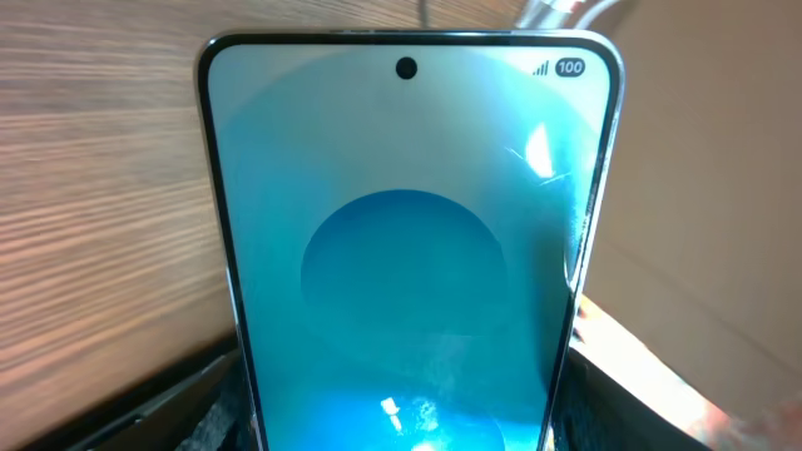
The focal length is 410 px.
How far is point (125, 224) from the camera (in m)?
0.21
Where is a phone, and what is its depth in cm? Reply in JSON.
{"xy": [407, 144], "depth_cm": 6.9}
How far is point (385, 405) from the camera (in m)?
0.09
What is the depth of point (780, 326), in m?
0.69
